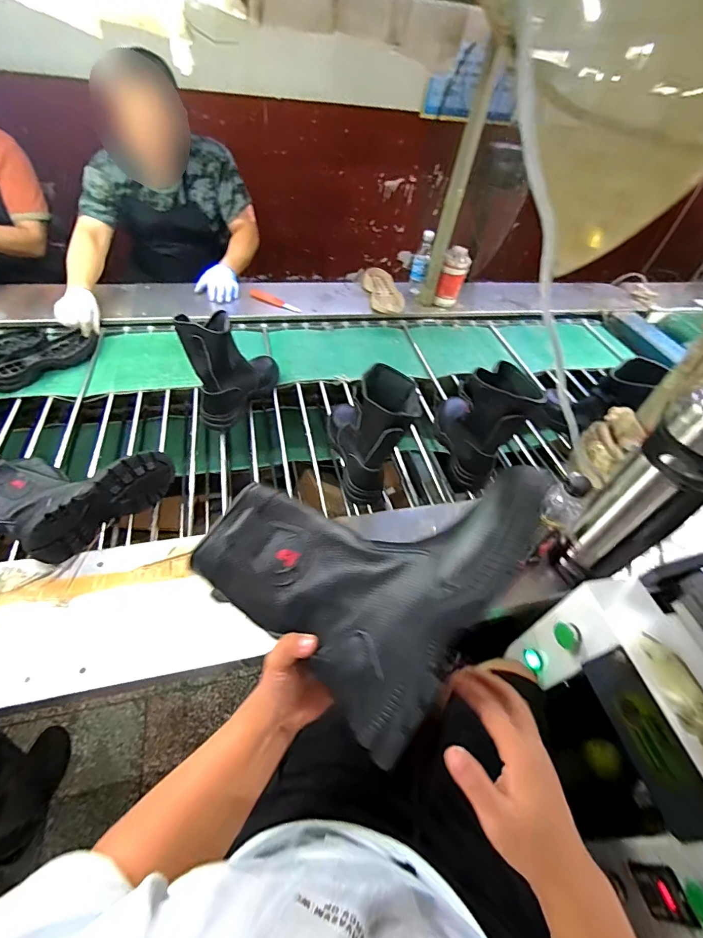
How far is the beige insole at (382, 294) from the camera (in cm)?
152.4
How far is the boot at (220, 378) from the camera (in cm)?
100.2
